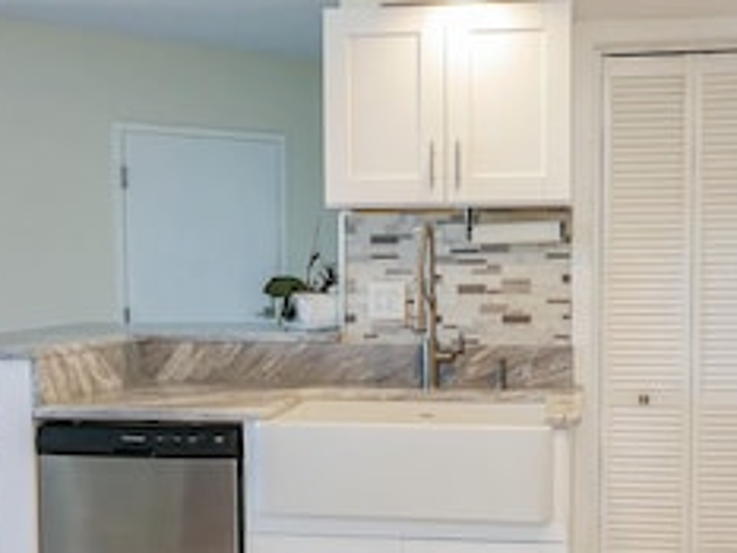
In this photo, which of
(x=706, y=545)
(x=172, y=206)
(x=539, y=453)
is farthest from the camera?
(x=172, y=206)

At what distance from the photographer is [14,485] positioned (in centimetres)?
284

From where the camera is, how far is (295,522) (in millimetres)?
2674

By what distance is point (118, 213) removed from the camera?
518 cm

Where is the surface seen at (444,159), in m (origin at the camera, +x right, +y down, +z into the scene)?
(0.23, -0.34, 2.91)

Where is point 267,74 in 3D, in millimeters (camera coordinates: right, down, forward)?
(-542, -1120, 5599)

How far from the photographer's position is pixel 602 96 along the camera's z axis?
314 cm

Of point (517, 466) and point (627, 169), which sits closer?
point (517, 466)

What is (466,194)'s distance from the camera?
2890 mm

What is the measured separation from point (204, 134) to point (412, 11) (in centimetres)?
269

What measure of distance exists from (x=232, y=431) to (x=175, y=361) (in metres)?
0.72

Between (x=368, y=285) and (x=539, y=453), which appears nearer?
(x=539, y=453)

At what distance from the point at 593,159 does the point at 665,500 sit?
1.14m

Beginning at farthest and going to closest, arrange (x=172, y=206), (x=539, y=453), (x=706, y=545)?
(x=172, y=206)
(x=706, y=545)
(x=539, y=453)

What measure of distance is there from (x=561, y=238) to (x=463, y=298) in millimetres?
375

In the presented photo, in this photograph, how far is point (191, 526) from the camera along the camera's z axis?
2729 mm

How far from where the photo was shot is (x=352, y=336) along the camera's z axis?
3.27 meters

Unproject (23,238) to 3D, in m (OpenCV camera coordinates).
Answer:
(-1.63, -0.18, 4.92)

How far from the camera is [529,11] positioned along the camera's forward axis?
9.33 feet

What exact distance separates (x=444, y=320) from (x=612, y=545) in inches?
36.7

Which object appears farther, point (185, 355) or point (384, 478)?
point (185, 355)

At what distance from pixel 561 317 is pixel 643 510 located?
70 cm

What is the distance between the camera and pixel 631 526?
3.16 m
